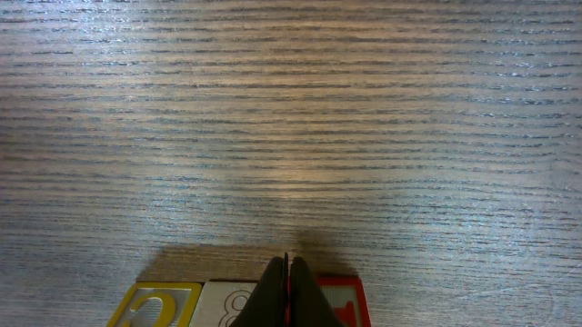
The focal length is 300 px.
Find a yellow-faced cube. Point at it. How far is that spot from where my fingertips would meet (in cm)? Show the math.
Where the fingertips would meet: pixel (287, 271), depth ≈ 9.5 cm
Yellow-faced cube: pixel (158, 303), depth ≈ 10.9 cm
Ahead = object depth - fingertip depth = 10.9 - 9.5 = 1.4 cm
Right of the fingertips ≈ -4.8 cm
Down from the fingertips ≈ 1.8 cm
Total distance = sqrt(ahead^2 + right^2 + down^2) = sqrt(1.4^2 + (-4.8)^2 + 1.8^2) = 5.3 cm
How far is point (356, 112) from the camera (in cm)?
8.2
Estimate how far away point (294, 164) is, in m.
0.091
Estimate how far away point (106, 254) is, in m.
0.112
